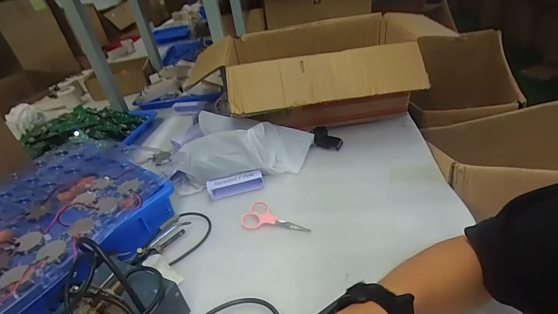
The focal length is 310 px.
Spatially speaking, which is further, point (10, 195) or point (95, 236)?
point (10, 195)

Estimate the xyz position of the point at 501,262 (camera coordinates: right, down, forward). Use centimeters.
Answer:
(21.5, 10.2, 30.2)

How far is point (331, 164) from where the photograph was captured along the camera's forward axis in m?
0.62

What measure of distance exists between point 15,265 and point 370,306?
406mm

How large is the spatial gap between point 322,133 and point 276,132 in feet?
0.35

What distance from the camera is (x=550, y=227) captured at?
0.28 meters

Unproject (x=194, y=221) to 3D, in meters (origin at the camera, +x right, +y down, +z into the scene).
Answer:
(-0.140, 0.107, 0.517)

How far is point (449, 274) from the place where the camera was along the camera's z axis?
30.3cm

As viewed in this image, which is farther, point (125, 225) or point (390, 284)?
point (125, 225)

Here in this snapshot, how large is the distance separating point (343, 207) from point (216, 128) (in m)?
0.30

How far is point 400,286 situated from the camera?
301 millimetres

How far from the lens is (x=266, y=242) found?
1.587 feet

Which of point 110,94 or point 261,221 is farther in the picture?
point 110,94

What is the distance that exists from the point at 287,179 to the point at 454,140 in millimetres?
438

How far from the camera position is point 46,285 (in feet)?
1.17

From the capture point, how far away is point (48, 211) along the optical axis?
446 mm

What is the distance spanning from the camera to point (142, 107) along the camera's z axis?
3.007 ft

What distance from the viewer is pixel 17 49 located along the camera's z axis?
72.14 inches

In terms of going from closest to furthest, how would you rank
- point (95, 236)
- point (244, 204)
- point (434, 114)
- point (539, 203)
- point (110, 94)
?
point (539, 203)
point (95, 236)
point (244, 204)
point (434, 114)
point (110, 94)

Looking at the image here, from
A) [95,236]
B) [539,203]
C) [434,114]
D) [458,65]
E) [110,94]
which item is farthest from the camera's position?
[458,65]

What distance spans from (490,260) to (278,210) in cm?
29.8

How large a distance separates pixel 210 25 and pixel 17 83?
1.25 meters

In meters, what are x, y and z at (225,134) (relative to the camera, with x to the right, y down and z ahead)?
(-0.100, -0.043, 0.591)
